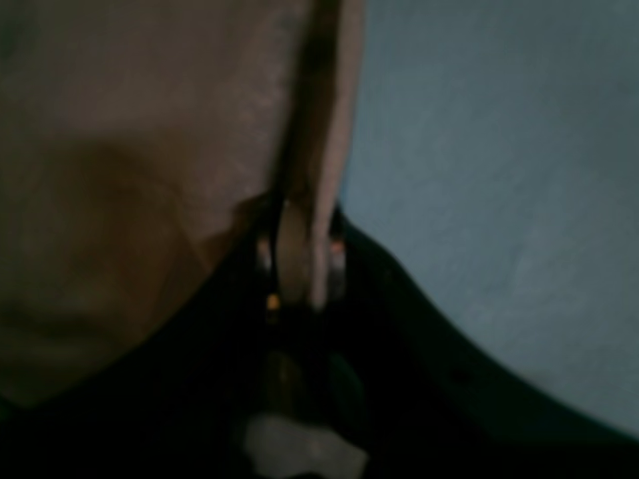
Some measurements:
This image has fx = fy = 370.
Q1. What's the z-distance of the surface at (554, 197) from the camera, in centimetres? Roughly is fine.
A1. It's roughly 16cm from the lens.

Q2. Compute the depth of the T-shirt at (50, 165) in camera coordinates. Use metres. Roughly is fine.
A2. Around 0.13m.

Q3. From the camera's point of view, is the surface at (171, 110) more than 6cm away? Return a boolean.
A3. true

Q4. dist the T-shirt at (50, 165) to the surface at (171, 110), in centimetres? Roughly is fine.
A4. Just about 5cm.

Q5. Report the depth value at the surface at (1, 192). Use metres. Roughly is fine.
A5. Looks like 0.13m.

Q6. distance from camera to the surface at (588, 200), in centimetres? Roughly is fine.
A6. That's 16cm.

